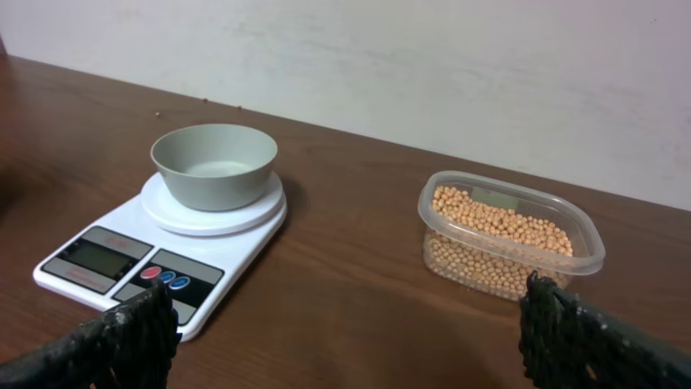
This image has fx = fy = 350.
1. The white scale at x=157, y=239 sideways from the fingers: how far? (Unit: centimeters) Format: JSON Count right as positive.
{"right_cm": -16.8}
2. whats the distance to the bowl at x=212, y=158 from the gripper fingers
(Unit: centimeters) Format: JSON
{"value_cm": 33.9}
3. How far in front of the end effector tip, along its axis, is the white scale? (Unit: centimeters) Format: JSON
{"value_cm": 19.4}
